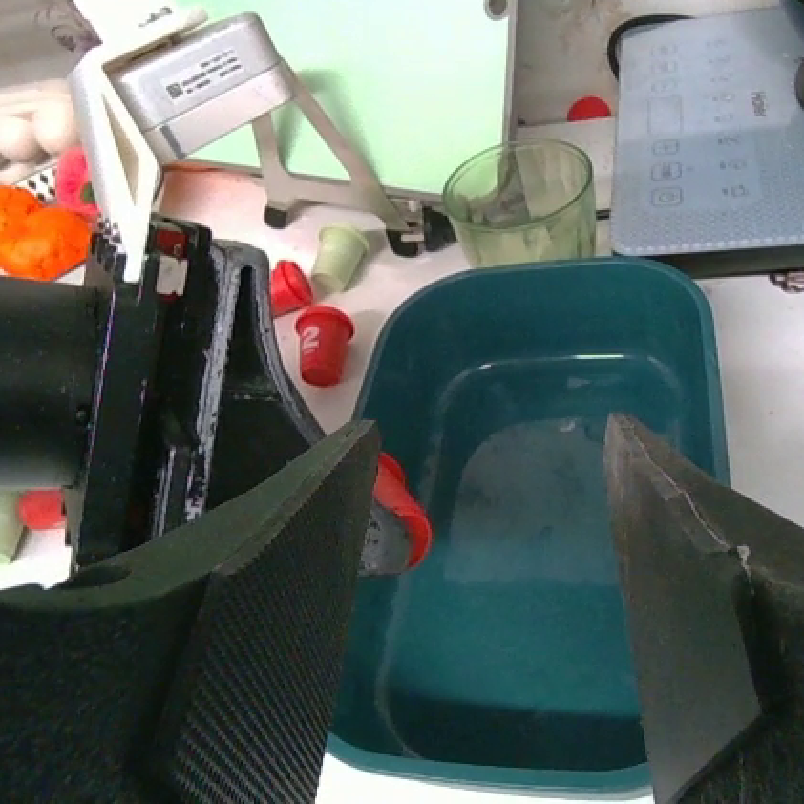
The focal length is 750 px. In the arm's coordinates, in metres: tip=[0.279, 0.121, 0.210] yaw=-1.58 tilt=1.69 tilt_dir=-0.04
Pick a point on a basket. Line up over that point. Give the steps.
Basket: pixel (659, 367)
Spot straight below the gripper: (609, 769)
Error right in the picture ≈ 0.050 m
Error up in the picture ≈ 0.191 m
Picture right, in the arm's axes = (cos(yaw), sin(yaw)) = (cos(-1.58), sin(-1.58)) = (-0.009, -1.000)
Picture up, in the arm's axes = (-sin(yaw), cos(yaw)) = (1.000, -0.009)
Move = error right · picture right + error up · picture up = 0.050 · (-0.009, -1.000) + 0.191 · (1.000, -0.009) = (0.191, -0.052) m
Target = tip + move = (0.279, 0.121) + (0.191, -0.052) = (0.470, 0.069) m
Distance to move = √(0.191² + (-0.052)²) = 0.198 m
Lined up to begin with (within 0.02 m)? 0.198 ≥ 0.02, so no
